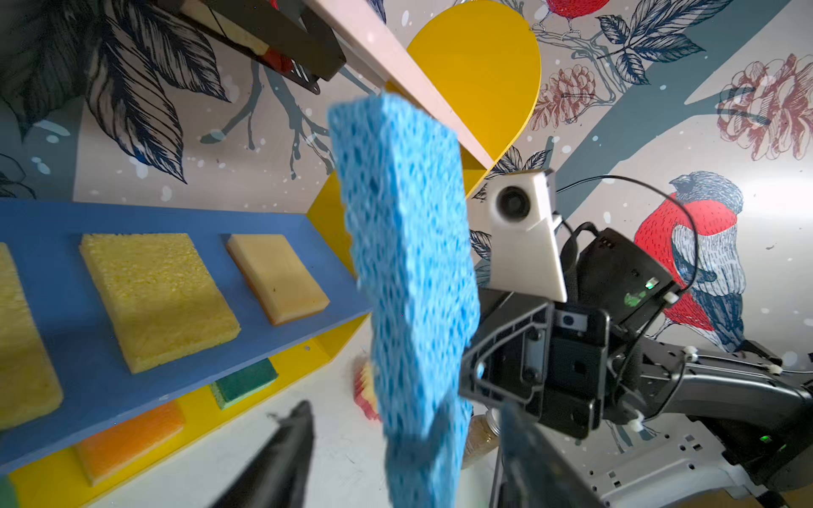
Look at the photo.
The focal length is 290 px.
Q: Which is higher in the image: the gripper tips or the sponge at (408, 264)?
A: the sponge at (408, 264)
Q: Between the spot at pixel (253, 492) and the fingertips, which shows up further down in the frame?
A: the spot at pixel (253, 492)
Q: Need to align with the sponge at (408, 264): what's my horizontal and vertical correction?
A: right by 0.1 in, up by 2.0 in
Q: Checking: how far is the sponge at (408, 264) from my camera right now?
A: ~2.8 in
